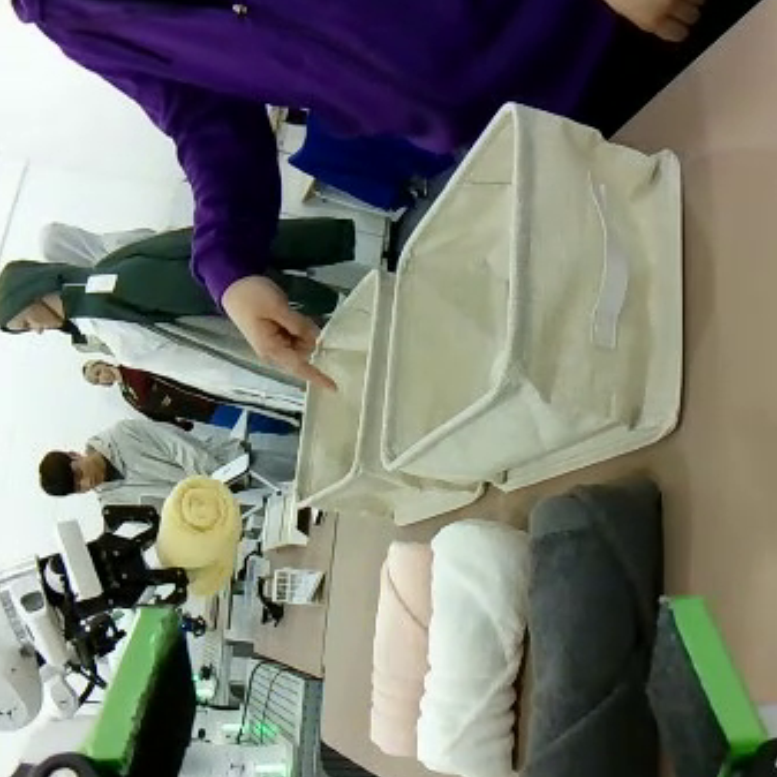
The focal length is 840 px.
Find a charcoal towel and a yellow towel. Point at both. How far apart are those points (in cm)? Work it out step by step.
Charcoal towel: pixel (591, 757), depth ≈ 45.4 cm
Yellow towel: pixel (197, 542), depth ≈ 82.8 cm
Difference in the image plane ≈ 34.3 cm
Depth difference = 82.8 - 45.4 = 37.4 cm
Total distance = √(difference in the image plane² + depth difference²) = √(34.3² + 37.4²) = 50.7 cm
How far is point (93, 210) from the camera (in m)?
5.61
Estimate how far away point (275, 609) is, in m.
2.78
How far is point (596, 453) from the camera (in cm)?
60.1
